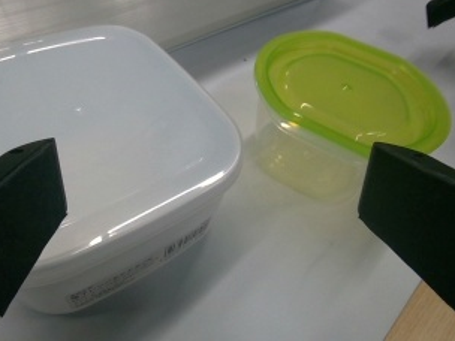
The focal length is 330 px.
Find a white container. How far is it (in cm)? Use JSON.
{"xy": [87, 87], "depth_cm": 15.2}
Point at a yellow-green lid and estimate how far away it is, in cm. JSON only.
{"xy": [386, 112], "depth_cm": 17.4}
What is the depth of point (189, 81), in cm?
15.7
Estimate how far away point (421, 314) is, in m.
0.164
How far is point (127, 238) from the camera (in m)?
0.112
